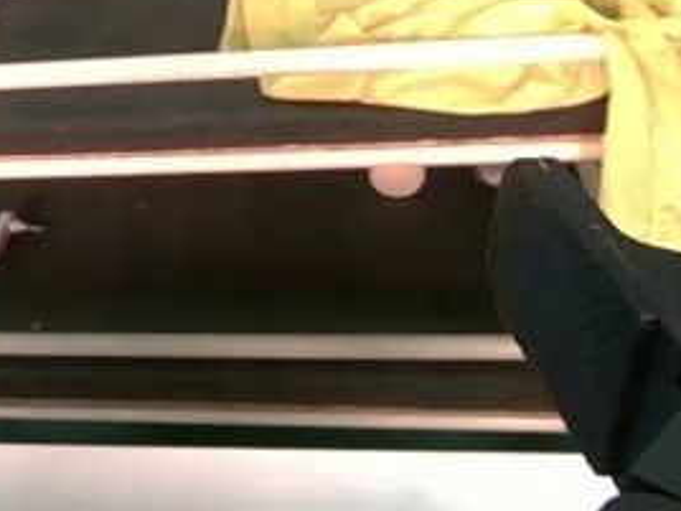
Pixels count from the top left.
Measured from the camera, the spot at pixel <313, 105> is 1216 mm away.
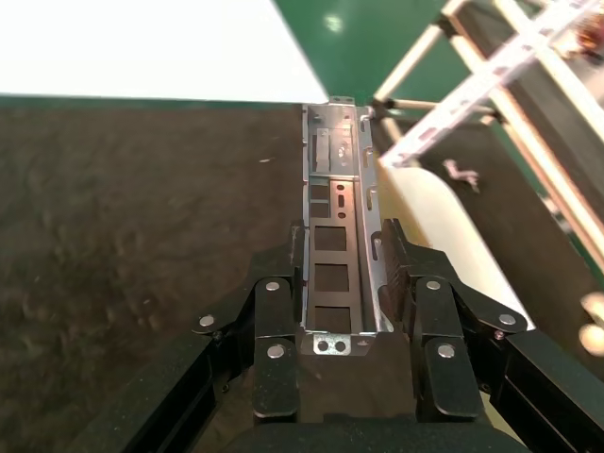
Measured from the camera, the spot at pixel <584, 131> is 772 mm away.
